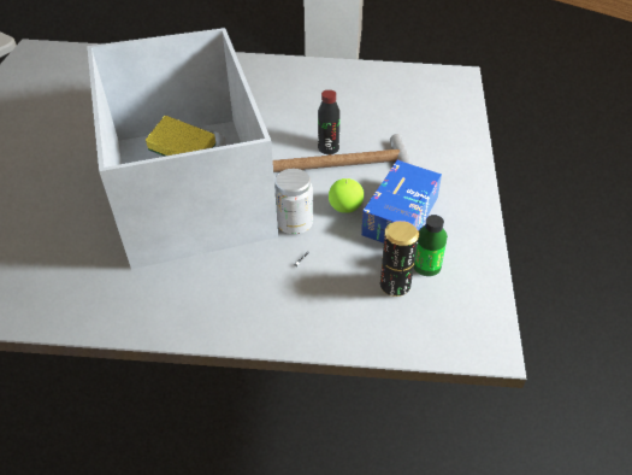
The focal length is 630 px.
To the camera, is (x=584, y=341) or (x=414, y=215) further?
(x=584, y=341)

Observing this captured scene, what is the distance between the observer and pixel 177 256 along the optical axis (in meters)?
1.119

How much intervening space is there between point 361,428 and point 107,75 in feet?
3.314

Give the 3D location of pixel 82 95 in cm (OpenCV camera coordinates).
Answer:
(-53.6, -32.6, 148.0)

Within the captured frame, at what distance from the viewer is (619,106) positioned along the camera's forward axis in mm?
2563

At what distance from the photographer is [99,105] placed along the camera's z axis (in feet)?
3.605

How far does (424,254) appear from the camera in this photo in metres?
1.054

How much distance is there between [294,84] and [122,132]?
41.7cm

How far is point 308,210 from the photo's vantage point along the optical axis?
1131mm

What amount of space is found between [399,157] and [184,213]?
46.6cm

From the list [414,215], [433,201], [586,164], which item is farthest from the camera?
[586,164]

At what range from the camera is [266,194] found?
1.078 metres

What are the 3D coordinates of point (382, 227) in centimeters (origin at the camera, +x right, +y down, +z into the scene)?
(11.8, -1.8, 111.8)

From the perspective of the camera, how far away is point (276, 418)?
5.293ft

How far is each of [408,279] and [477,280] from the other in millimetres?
137

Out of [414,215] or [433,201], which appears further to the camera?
[433,201]

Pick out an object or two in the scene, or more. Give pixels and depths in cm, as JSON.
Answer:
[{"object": "box", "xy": [401, 199], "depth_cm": 113.3}, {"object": "bottle", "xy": [431, 246], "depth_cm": 103.4}, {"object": "sponge", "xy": [178, 138], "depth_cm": 122.6}]

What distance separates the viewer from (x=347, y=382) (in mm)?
1681
